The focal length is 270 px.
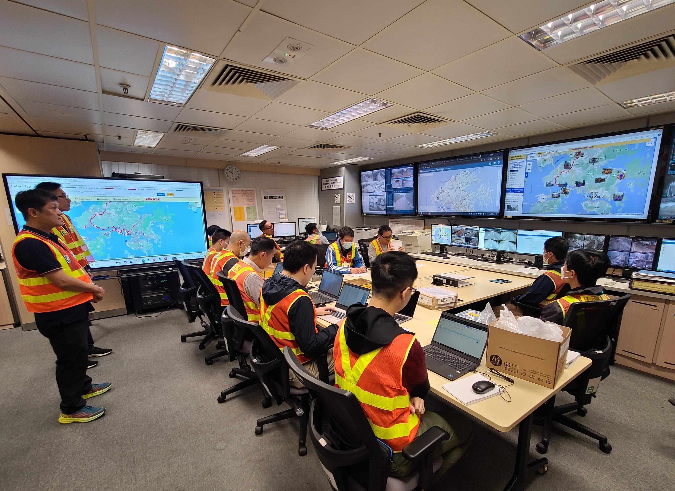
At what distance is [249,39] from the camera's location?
1593 mm

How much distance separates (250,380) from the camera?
2385 mm

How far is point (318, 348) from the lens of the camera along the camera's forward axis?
159 centimetres

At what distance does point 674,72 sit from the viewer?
2.01 m

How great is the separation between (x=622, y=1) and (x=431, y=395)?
2.72 meters

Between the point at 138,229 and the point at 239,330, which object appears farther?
the point at 138,229

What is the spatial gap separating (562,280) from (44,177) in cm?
599

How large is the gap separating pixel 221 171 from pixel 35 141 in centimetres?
270

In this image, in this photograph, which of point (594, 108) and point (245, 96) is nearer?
point (245, 96)

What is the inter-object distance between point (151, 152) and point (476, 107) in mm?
5085

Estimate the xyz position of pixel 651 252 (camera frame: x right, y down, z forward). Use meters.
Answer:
(3.31, 0.07, 2.87)

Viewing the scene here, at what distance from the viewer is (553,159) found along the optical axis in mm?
3740

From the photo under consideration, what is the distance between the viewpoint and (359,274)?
3.24m

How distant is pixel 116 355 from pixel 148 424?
1.46 metres

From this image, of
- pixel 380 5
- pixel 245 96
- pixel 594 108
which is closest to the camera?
pixel 380 5

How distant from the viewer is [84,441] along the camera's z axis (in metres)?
1.92

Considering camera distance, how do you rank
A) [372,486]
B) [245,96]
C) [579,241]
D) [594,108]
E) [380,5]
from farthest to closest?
[579,241] → [594,108] → [245,96] → [380,5] → [372,486]

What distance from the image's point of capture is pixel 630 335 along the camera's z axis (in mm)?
2682

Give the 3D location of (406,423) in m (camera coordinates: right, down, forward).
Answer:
(0.28, 0.72, 1.10)

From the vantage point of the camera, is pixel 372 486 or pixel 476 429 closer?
pixel 372 486

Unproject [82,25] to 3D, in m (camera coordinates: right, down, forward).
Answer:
(-1.34, -1.15, 1.42)

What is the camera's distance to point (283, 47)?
1.68m

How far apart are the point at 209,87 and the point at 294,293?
72.8 inches
